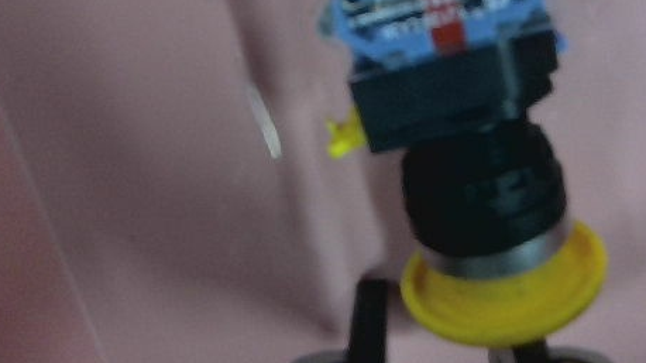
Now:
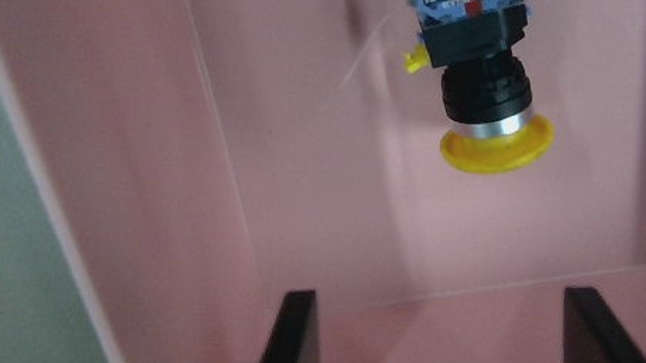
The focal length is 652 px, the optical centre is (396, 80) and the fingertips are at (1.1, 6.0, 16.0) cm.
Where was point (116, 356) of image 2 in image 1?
out of view
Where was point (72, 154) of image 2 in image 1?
out of view
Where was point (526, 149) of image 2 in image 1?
[556, 295]
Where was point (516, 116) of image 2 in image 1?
[536, 240]
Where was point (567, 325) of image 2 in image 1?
out of view
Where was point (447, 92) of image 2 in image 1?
[409, 194]
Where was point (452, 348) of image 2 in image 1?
out of view
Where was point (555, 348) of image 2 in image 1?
out of view
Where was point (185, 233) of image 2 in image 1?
out of view
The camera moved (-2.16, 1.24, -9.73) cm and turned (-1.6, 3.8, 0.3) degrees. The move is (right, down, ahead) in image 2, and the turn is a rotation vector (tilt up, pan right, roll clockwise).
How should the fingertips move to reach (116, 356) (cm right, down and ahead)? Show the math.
Same point in image 1: out of view, so can't triangulate
Estimated depth ≈ 15.1 cm
Right of the camera = (x − centre x) × depth ÷ focal length = (116 − 396) × 15.1 ÷ 652 = -6.5 cm
Down from the camera = (y − centre y) × depth ÷ focal length = (356 − 80) × 15.1 ÷ 652 = 6.4 cm
From the fingertips = (right, down, depth) − fingertips = (-6.5, 6.4, 15.1) − (1.1, 6.0, 16.0) = (-7.6, 0.4, -0.9) cm
Between the fingers? no
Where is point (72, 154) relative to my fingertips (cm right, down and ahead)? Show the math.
Same point in image 1: out of view, so can't triangulate
Estimated depth ≈ 14.1 cm
Right of the camera = (x − centre x) × depth ÷ focal length = (72 − 396) × 14.1 ÷ 652 = -7.0 cm
Down from the camera = (y − centre y) × depth ÷ focal length = (154 − 80) × 14.1 ÷ 652 = 1.6 cm
From the fingertips = (right, down, depth) − fingertips = (-7.0, 1.6, 14.1) − (1.1, 6.0, 16.0) = (-8.1, -4.4, -1.9) cm
Between the fingers? no
